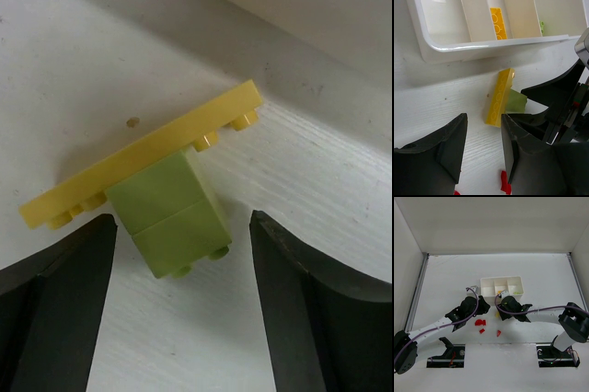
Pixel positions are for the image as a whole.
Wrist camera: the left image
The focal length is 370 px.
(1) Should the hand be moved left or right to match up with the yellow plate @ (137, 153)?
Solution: I'd say left.
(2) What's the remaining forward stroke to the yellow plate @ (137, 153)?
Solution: The yellow plate @ (137, 153): 0.6 cm.
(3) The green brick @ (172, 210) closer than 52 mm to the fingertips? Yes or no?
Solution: Yes.
